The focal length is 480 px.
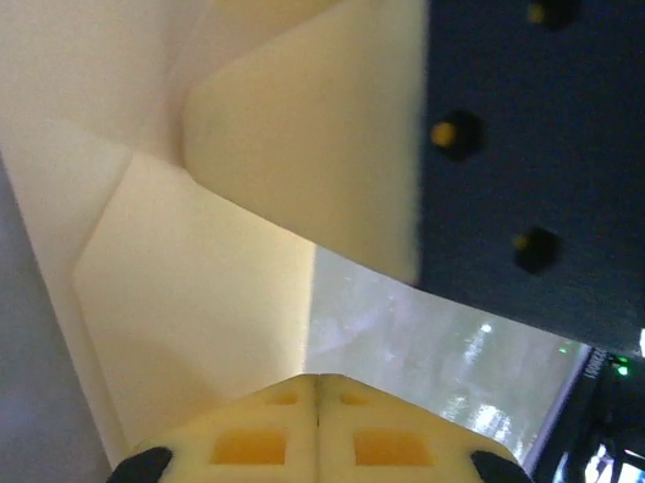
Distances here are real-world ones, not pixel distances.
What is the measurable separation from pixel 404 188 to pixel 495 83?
1.5cm

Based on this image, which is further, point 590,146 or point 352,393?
point 352,393

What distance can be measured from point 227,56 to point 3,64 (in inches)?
1.37

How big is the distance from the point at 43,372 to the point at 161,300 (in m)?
0.02

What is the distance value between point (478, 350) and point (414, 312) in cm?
5.5

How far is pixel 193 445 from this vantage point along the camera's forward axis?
0.07m

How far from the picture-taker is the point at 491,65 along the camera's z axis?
5.0 cm

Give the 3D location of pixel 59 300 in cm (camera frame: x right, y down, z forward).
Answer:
(-3.8, 0.9, 6.9)

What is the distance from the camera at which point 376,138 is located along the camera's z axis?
0.05 meters

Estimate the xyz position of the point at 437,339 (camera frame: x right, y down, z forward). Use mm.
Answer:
(38, 32, 159)

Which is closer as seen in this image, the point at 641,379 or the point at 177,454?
the point at 177,454

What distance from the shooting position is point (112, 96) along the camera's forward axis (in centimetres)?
6.9

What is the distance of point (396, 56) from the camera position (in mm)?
51

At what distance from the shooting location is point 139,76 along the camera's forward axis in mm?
71

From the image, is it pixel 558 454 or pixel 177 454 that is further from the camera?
pixel 558 454

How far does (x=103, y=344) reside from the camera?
0.08m

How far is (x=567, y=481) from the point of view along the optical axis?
0.989 feet
